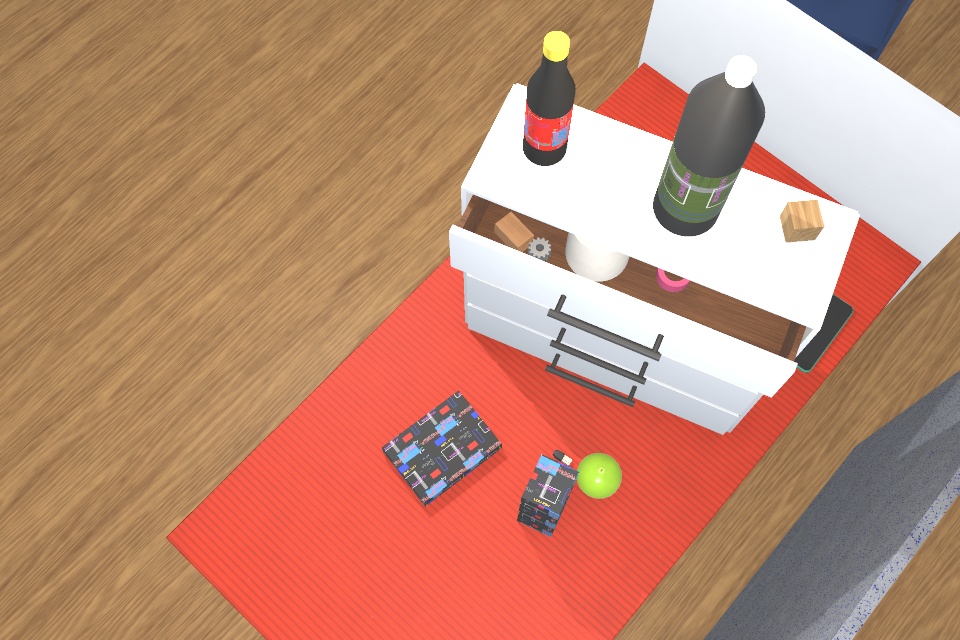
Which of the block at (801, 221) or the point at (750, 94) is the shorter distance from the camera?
the point at (750, 94)
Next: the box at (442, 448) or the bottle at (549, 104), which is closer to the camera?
the bottle
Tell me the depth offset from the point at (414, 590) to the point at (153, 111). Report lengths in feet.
approx. 4.4 ft
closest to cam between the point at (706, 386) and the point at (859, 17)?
the point at (706, 386)
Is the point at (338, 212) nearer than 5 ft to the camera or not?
no
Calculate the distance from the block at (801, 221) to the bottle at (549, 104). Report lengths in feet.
approx. 1.2 ft
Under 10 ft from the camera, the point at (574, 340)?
yes
